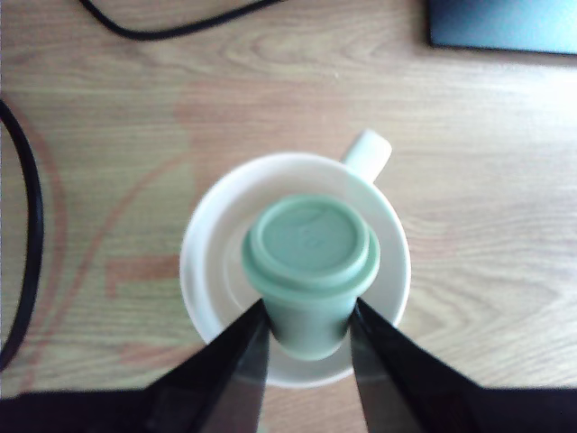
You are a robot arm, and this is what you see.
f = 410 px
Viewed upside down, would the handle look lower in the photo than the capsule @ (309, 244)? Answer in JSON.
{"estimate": "yes"}
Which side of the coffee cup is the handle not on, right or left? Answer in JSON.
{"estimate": "left"}
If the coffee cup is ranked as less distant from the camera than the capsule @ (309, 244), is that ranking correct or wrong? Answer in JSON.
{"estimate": "wrong"}
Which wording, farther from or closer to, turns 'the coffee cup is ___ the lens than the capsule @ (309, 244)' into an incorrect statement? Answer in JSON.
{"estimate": "closer to"}
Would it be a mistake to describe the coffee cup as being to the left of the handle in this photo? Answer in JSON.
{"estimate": "no"}
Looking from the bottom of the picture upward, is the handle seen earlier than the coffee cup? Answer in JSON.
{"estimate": "no"}
